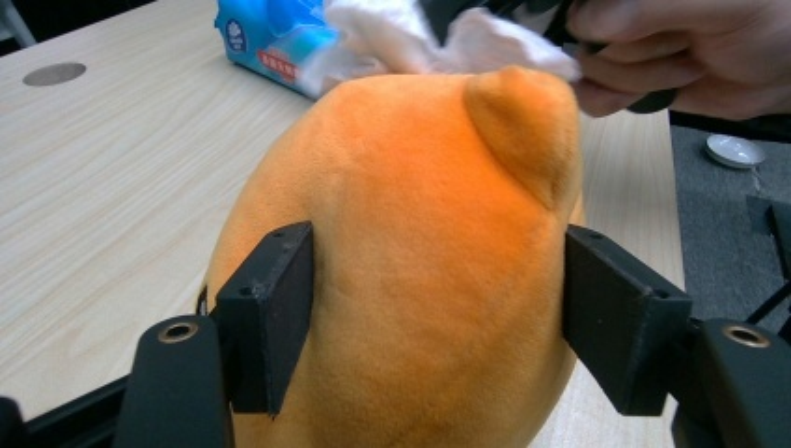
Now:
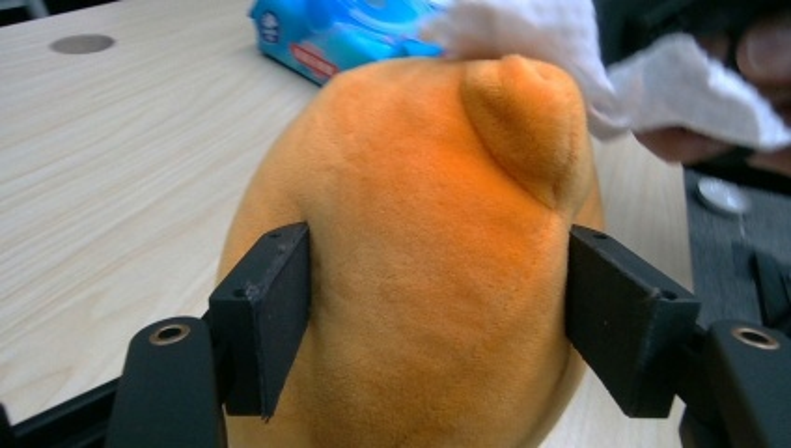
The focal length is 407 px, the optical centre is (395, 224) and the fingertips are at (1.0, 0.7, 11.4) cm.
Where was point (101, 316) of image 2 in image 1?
[80, 352]
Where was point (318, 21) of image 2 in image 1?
[279, 25]
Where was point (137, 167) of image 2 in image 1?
[111, 195]
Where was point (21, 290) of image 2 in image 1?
[1, 333]
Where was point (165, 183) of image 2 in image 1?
[139, 209]
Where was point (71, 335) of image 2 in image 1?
[51, 374]
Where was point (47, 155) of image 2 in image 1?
[23, 193]
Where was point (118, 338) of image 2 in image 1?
[97, 373]
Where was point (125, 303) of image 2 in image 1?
[104, 336]
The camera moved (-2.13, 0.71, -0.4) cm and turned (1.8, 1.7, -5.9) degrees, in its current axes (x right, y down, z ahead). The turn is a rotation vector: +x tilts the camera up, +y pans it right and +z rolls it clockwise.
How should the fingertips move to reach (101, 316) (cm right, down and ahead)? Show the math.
Same point in image 1: (80, 352)
Lens distortion: small
Without the rotation = (80, 352) rotated by (-1.8, -1.7, 5.9) degrees = (44, 335)
Parallax in x = 44 - 101 = -57 px
Pixels from centre = 44 - 395 = -351 px
Depth = (focal length * move right - pixels from centre * move ahead) / parallax = (407 * (-2.13) - (-351) * (-0.4)) / (-57) = (-866.91 - 140.4) / (-57) = -1007.31 / (-57) = 17.7 cm
Right of the camera = (x - centre x) * depth / focal length = (101 - 395) * 17.7 / 407 = -12.8 cm
Down from the camera = (y - centre y) * depth / focal length = (316 - 224) * 17.7 / 407 = 4.0 cm
Offset = (right, down, depth) - fingertips = (-12.8, 4.0, 17.7) - (1.0, 0.7, 11.4) = (-13.8, 3.3, 6.3) cm
If I closed now, would that point be between the fingertips? no
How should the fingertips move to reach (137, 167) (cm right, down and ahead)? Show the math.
Same point in image 1: (111, 195)
Lens distortion: small
Without the rotation = (111, 195) rotated by (-1.8, -1.7, 5.9) degrees = (97, 177)
Parallax in x = 97 - 137 = -40 px
Pixels from centre = 97 - 395 = -298 px
Depth = (focal length * move right - pixels from centre * move ahead) / parallax = (407 * (-2.13) - (-298) * (-0.4)) / (-40) = (-866.91 - 119.2) / (-40) = -986.11 / (-40) = 24.7 cm
Right of the camera: about -15.9 cm
Down from the camera: about -3.5 cm
Offset = (right, down, depth) - fingertips = (-15.9, -3.5, 24.7) - (1.0, 0.7, 11.4) = (-16.9, -4.2, 13.3) cm
If I closed now, would that point be between the fingertips? no
